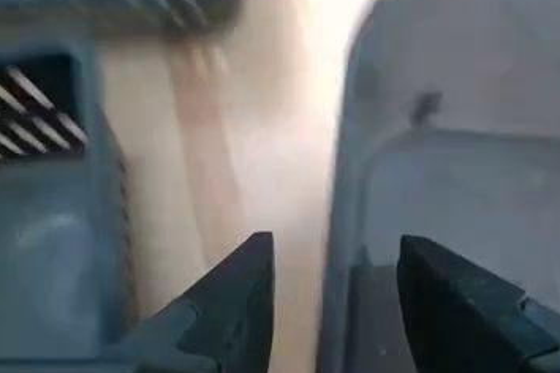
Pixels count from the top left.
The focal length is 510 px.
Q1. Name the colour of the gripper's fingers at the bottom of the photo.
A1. The gripper's fingers are black.

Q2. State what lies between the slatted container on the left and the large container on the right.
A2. A strip of bare, light surface

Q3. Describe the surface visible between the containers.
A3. A pale, wood-like surface

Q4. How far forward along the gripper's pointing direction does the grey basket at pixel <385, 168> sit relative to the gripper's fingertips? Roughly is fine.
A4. 5 cm

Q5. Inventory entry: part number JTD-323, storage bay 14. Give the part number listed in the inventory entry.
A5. The part number is JTD-323.

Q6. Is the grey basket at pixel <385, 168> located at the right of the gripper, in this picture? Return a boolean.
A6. True

